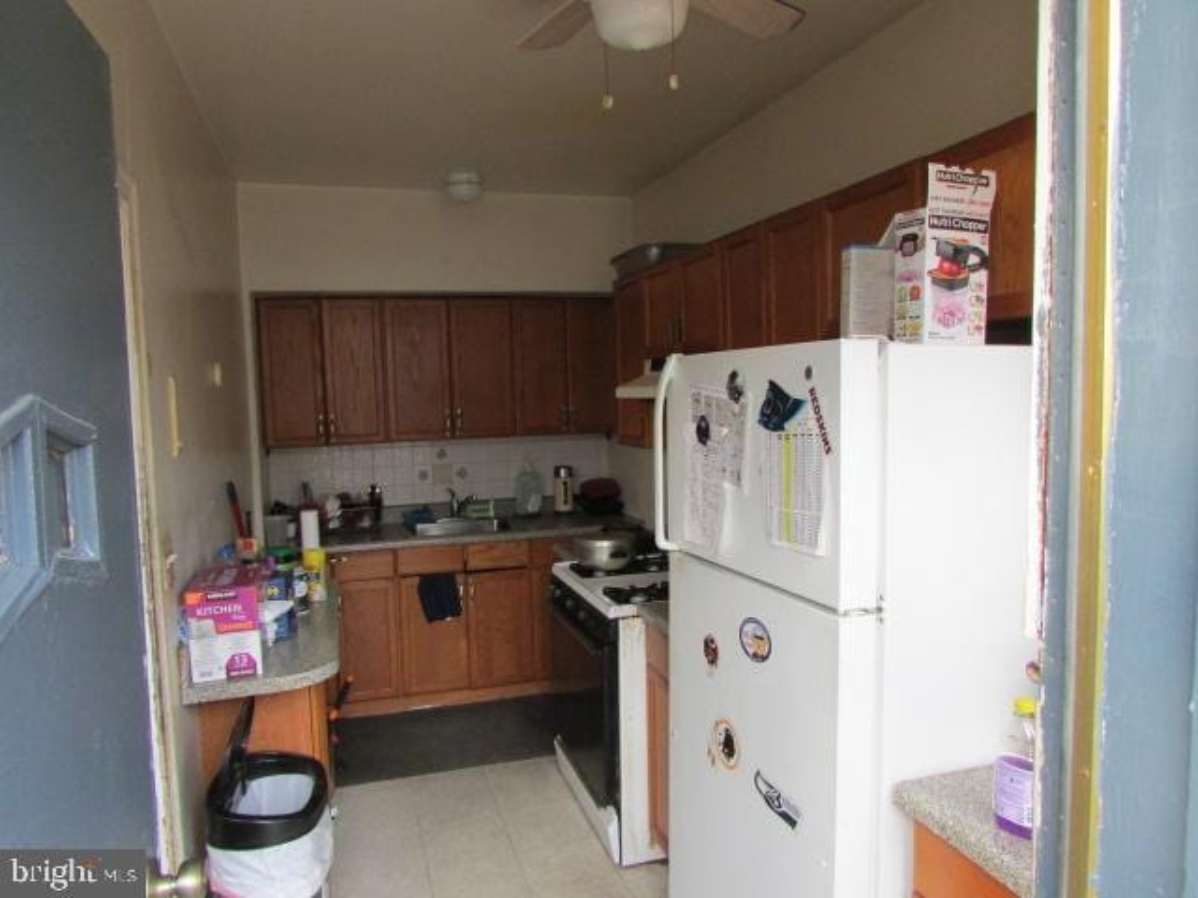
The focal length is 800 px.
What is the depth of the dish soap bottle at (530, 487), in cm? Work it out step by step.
Endpoints: (526, 459), (526, 514)
Actual span ≈ 31.6 cm
Span in pixels = 514 - 459 = 55 px
Distance from the camera = focal length * actual span / span in pixels = 800 * 31.6 / 55 = 459.6 cm
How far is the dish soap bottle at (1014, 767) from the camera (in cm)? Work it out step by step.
Endpoints: (1019, 696), (1016, 837)
Actual span ≈ 21.6 cm
Span in pixels = sqrt((1019 - 1016)^2 + (837 - 696)^2) = 141 px
Distance from the camera = focal length * actual span / span in pixels = 800 * 21.6 / 141 = 122.6 cm
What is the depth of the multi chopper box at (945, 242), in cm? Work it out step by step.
Endpoints: (942, 163), (929, 342)
Actual span ≈ 33.6 cm
Span in pixels = sqrt((942 - 929)^2 + (342 - 163)^2) = 179 px
Distance from the camera = focal length * actual span / span in pixels = 800 * 33.6 / 179 = 150.2 cm
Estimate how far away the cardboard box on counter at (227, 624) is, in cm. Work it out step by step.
Endpoints: (222, 563), (222, 681)
Actual span ≈ 30.2 cm
Span in pixels = 681 - 563 = 118 px
Distance from the camera = focal length * actual span / span in pixels = 800 * 30.2 / 118 = 204.7 cm
